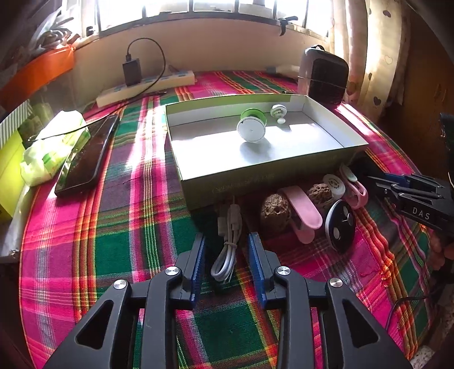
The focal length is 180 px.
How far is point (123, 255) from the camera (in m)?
0.12
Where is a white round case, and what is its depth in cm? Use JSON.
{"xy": [334, 185], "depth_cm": 14.6}
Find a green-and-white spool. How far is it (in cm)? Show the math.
Pixel: (251, 126)
Endpoints: (238, 121), (265, 129)
Size in pixels = √((265 − 238)² + (129 − 121)²) = 28 px
Real size ≈ 3.2 cm
Distance = focal length × real size ÷ size in pixels = 180 × 3.2 ÷ 28 = 20.6 cm
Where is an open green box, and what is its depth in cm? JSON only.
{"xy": [266, 173], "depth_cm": 13.9}
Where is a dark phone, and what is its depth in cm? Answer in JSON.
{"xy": [85, 158], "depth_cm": 17.2}
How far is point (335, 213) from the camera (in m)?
0.12
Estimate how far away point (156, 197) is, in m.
0.15
